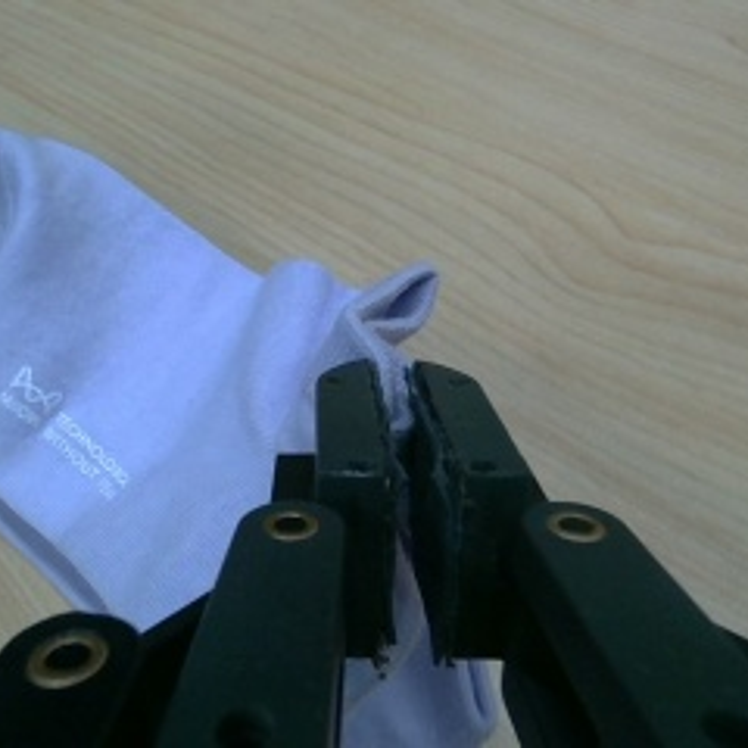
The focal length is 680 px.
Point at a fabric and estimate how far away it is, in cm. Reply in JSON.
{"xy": [116, 363], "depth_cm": 16.7}
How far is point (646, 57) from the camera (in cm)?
25.3
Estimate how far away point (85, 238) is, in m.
0.17
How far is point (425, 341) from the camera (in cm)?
19.7
